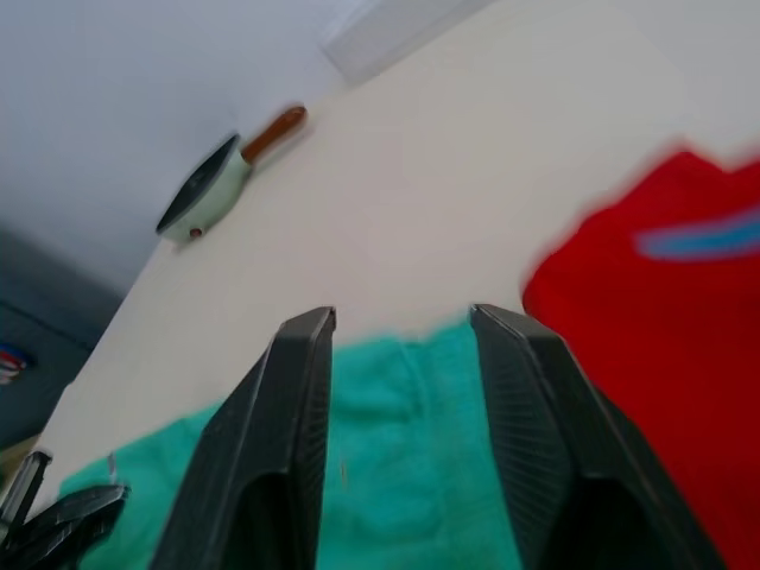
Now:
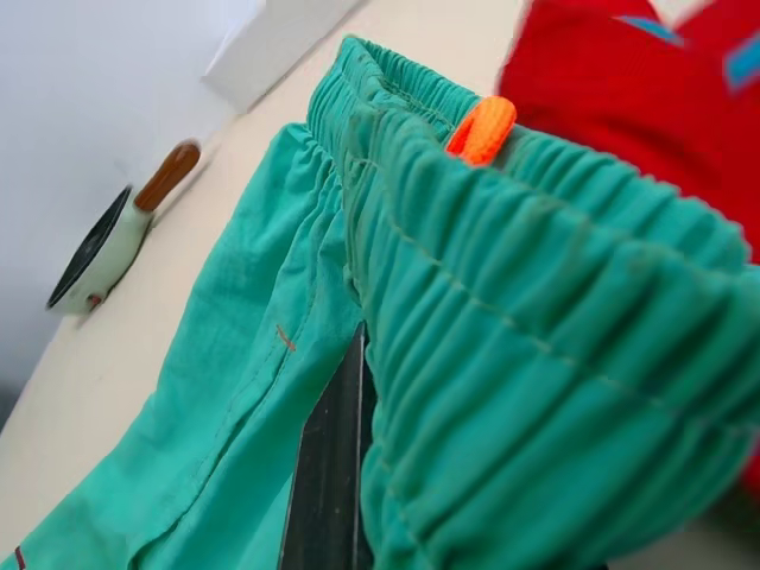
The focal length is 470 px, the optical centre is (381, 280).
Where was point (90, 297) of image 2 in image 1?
[194, 230]
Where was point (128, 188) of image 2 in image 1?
[234, 135]
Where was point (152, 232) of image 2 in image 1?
[251, 183]
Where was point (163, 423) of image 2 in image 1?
hidden
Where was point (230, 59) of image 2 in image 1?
[349, 36]
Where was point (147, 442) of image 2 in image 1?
hidden
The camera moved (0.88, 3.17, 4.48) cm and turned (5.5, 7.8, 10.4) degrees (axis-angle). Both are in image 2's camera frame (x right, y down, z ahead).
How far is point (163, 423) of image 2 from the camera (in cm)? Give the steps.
In image 1: hidden, so can't triangulate
Depth ~ 15.7 cm
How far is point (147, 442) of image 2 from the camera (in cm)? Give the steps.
In image 1: hidden, so can't triangulate
Depth ~ 16.5 cm
